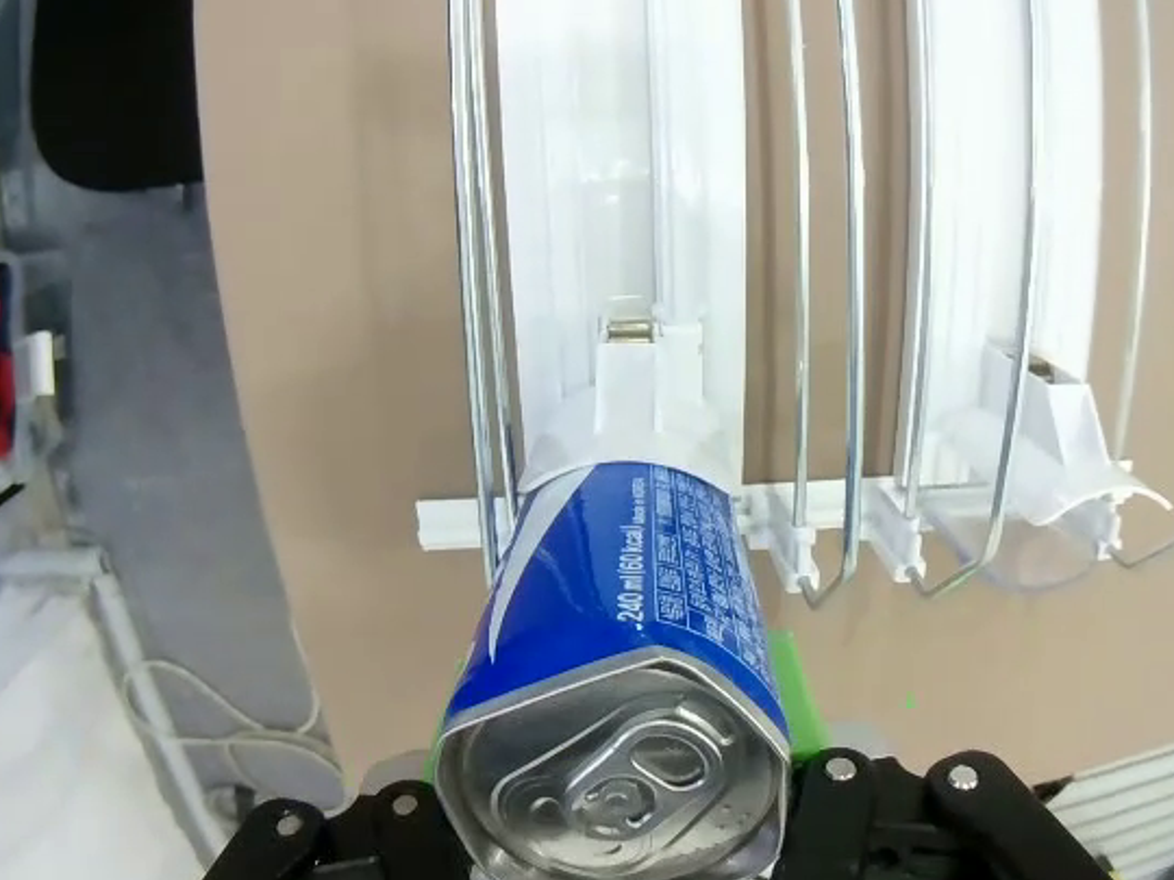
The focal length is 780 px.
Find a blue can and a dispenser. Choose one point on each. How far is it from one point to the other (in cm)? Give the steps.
Blue can: pixel (629, 626), depth ≈ 10.5 cm
Dispenser: pixel (638, 237), depth ≈ 20.7 cm
Difference in the image plane ≈ 8.4 cm
Depth difference = 20.7 − 10.5 = 10.2 cm
Distance = √(difference in the image plane² + depth difference²) = √(8.4² + 10.2²) = 13.2 cm
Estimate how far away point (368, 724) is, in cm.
27.7
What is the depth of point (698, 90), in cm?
19.2
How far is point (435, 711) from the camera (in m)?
0.275
